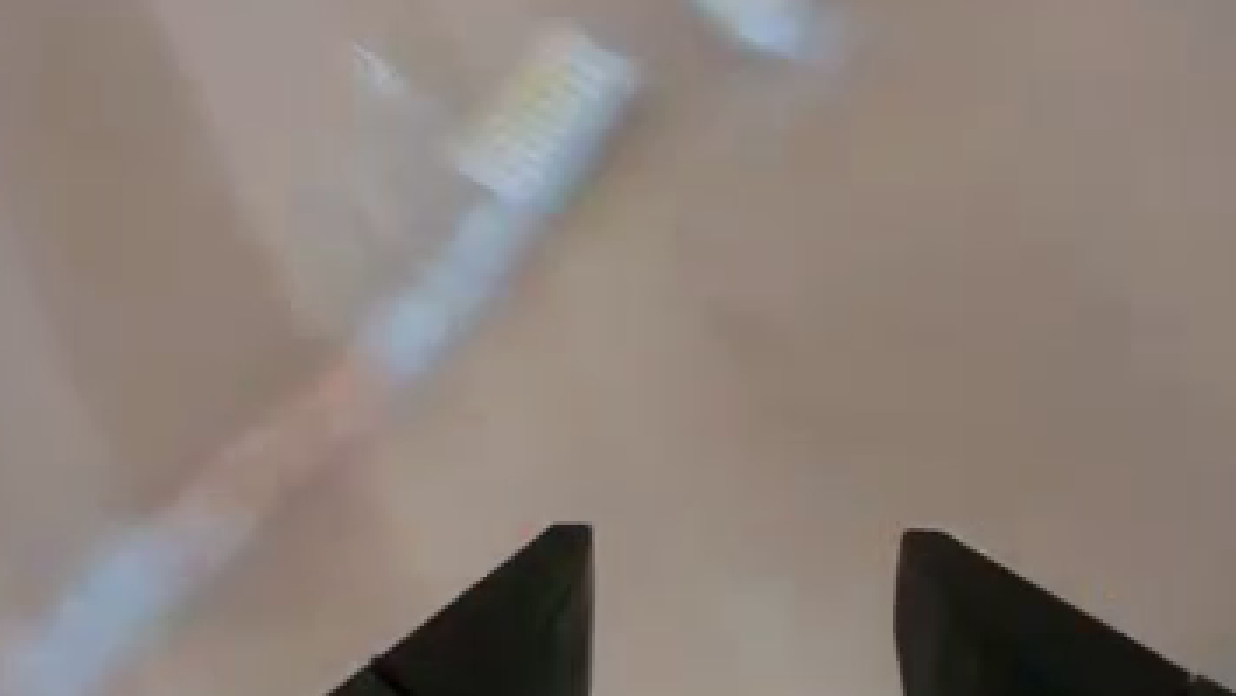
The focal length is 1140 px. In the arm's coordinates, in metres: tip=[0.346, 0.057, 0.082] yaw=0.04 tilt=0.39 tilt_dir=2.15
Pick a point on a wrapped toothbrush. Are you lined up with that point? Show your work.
Wrapped toothbrush: pixel (348, 368)
Where the gripper would land: (803, 478)
Gap right in the picture ~ -0.083 m
Gap up in the picture ~ 0.019 m
Picture right, in the arm's axes = (cos(yaw), sin(yaw)) = (cos(0.04), sin(0.04)) = (0.999, 0.040)
Picture up, in the arm's axes = (-sin(yaw), cos(yaw)) = (-0.040, 0.999)
Move = gap right * picture right + gap up * picture up = -0.083 * (0.999, 0.040) + 0.019 * (-0.040, 0.999) = (-0.084, 0.016) m
Goal = tip + move = (0.346, 0.057) + (-0.084, 0.016) = (0.262, 0.073) m
Length of the move = sqrt((-0.084)**2 + 0.016**2) = 0.086 m
Lined up (within 0.02 m)? 0.086 >= 0.02, so no
